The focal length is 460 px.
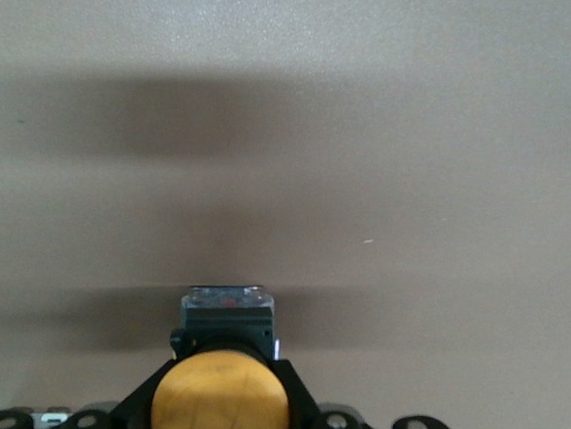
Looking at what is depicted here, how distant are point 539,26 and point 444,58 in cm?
3.9

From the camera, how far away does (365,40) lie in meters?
0.176

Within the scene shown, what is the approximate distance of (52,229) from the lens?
0.181 m

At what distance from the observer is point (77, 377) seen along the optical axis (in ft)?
0.655

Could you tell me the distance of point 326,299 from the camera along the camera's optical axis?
20.3 centimetres

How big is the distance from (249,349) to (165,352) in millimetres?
69

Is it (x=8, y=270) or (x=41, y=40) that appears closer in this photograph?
(x=41, y=40)

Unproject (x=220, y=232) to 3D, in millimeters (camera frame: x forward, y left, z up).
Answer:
(190, 28, -7)

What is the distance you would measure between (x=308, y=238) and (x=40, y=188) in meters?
0.111

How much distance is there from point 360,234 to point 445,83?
6.9cm

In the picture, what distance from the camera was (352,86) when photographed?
7.09 inches

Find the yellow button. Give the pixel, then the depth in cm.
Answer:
[221,415], 11.9 cm

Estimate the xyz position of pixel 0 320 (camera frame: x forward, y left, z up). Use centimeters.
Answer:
(18.9, 12.3, -4.6)

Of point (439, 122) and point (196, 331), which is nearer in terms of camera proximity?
point (196, 331)

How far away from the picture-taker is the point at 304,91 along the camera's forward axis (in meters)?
0.178

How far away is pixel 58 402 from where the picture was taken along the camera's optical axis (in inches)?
7.96

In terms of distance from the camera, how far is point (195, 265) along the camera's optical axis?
7.56 inches

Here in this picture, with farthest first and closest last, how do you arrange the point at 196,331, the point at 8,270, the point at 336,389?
the point at 336,389 → the point at 8,270 → the point at 196,331
